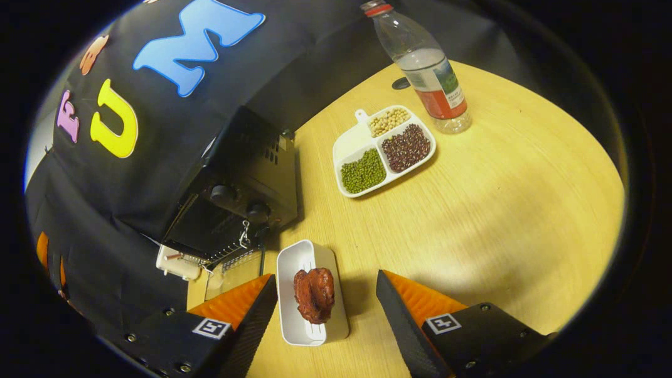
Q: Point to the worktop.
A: (x=484, y=214)
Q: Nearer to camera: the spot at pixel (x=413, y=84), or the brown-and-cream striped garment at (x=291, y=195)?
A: Can't see any brown-and-cream striped garment
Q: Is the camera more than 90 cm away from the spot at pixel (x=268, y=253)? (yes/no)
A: No
